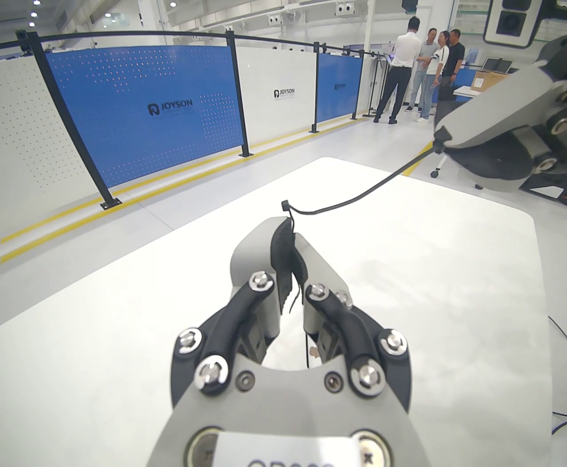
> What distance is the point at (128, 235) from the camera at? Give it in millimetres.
Somewhere near 1407 mm.
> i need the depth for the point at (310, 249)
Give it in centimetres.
The point at (310, 249) sits about 11.6 cm away.
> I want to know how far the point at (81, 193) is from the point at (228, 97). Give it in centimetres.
Estimated: 153.0 cm.
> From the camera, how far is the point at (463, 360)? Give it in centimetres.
Maybe 23.0 cm.
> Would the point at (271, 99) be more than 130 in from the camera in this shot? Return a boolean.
false
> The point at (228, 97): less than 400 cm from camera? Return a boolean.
true
